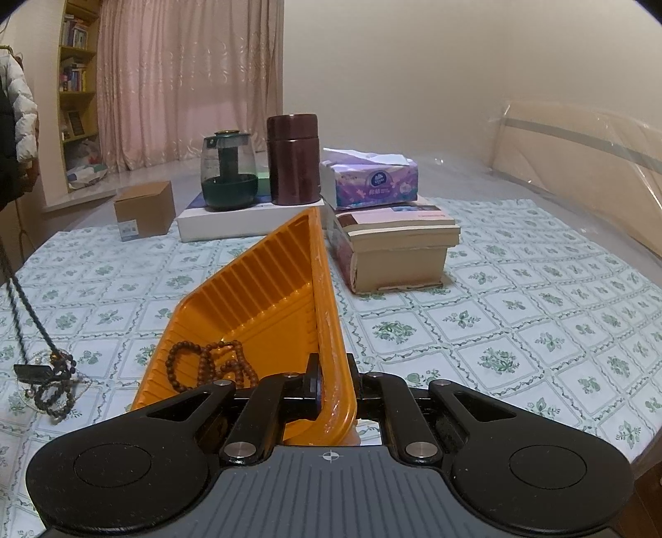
> quick check: the purple tissue box or the surface at 172,159 closer to cam?
Closer: the purple tissue box
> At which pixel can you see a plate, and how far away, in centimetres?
I'd need a view that shows the plate, and this one doesn't.
> Out of the surface at 289,208 and the surface at 262,405, which one is the farther away?
That would be the surface at 289,208.
> What depth does the camera see the white box at 248,219 at?
I'd say 60.1 cm.
> Point to a cardboard box, then give the depth in centimetres.
145,209, 59.6 cm
> Do you see an orange tray anywhere? (yes/no)
yes
> please estimate depth for the surface at 569,339
Its depth is about 33.1 cm.
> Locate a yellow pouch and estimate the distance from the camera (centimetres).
I can't tell, because I don't see any yellow pouch.
